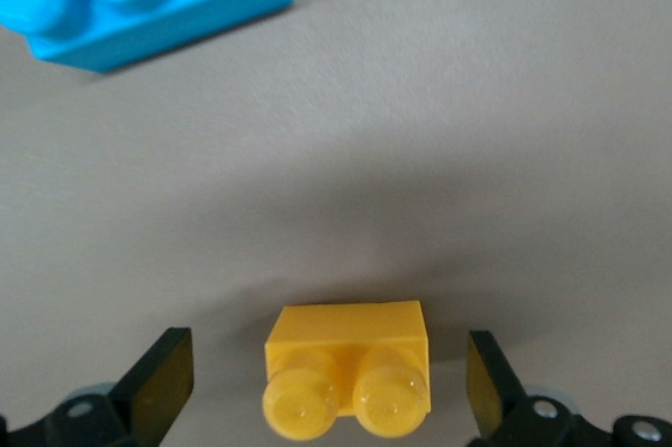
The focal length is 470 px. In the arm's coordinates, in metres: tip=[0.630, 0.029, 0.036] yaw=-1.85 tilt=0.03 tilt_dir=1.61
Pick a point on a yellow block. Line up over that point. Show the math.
Yellow block: pixel (347, 375)
Spot straight below the gripper: (341, 292)
Gap right in the picture ≈ 0.004 m
Gap up in the picture ≈ -0.021 m
Picture right, in the arm's axes = (cos(yaw), sin(yaw)) = (cos(-1.85), sin(-1.85)) = (-0.276, -0.961)
Picture up, in the arm's axes = (-sin(yaw), cos(yaw)) = (0.961, -0.276)
Move = gap right × picture right + gap up × picture up = 0.004 × (-0.276, -0.961) + (-0.021) × (0.961, -0.276) = (-0.021, 0.002) m
Goal = tip + move = (0.630, 0.029) + (-0.021, 0.002) = (0.609, 0.031) m
Length of the move = √((-0.021)² + 0.002²) = 0.021 m
Lined up to begin with (within 0.02 m)? 0.021 ≥ 0.02, so no
